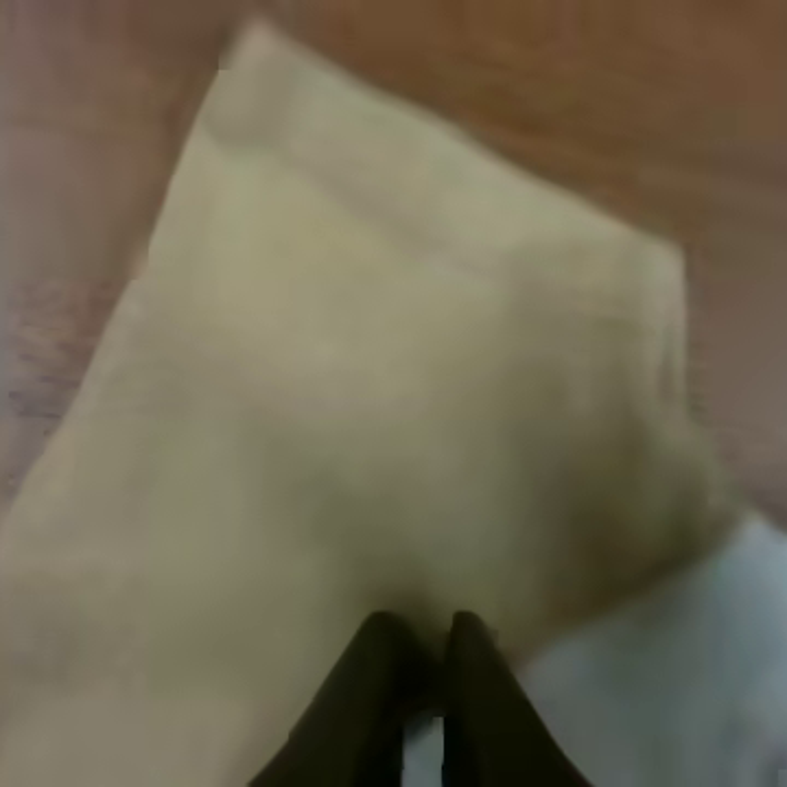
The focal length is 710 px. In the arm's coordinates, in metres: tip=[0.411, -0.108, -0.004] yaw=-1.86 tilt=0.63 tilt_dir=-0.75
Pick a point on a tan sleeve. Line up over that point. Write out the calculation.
Tan sleeve: pixel (363, 438)
Going straight down, the gripper lands at: (397, 624)
Gap right in the image ≈ -0.005 m
Gap up in the image ≈ 0.029 m
Image right, in the arm's axes = (cos(yaw), sin(yaw)) = (cos(-1.86), sin(-1.86)) = (-0.285, -0.958)
Image up, in the arm's axes = (-sin(yaw), cos(yaw)) = (0.958, -0.285)
Move = gap right · image right + gap up · image up = -0.005 · (-0.285, -0.958) + 0.029 · (0.958, -0.285) = (0.029, -0.003) m
New position = tip + move = (0.411, -0.108) + (0.029, -0.003) = (0.440, -0.111) m
Length of the move = √(0.029² + (-0.003)²) = 0.029 m
Lined up already (within 0.02 m)? 0.029 ≥ 0.02, so no
